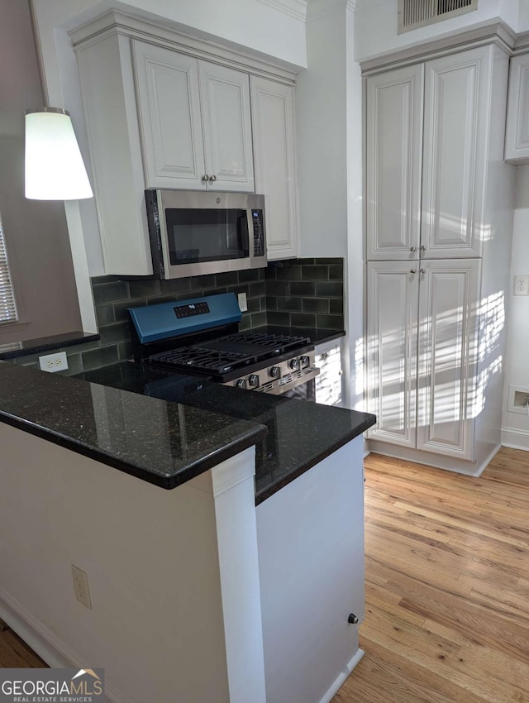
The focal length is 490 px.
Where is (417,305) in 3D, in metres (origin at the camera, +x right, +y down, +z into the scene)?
(0.91, -0.27, 2.92)

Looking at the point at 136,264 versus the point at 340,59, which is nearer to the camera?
the point at 136,264

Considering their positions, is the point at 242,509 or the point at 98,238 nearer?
the point at 242,509

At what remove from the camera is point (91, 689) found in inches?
59.3

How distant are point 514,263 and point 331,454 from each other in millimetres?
2347

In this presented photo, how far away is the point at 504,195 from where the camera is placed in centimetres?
284

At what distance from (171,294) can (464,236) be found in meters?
1.64

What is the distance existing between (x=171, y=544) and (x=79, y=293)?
156cm

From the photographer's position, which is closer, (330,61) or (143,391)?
(143,391)

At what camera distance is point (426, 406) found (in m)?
3.01

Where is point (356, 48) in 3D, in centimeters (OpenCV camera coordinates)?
(51, -169, 273)

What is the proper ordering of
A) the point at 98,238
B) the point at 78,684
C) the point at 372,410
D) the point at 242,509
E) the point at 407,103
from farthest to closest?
the point at 372,410, the point at 407,103, the point at 98,238, the point at 78,684, the point at 242,509

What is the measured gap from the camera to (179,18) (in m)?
2.11

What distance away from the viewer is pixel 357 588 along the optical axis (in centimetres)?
166

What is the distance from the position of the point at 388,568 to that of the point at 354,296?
1540 mm

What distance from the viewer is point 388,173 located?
2867 millimetres

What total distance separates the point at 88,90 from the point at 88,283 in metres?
0.84

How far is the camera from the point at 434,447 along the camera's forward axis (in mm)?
3043

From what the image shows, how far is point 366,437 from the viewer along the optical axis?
3.31 m

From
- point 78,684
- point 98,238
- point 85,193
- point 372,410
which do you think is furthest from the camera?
point 372,410

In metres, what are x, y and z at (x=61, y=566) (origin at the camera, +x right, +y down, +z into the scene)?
(-0.64, 0.68, 1.54)

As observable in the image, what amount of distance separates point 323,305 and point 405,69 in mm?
1377

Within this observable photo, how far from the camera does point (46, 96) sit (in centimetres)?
208
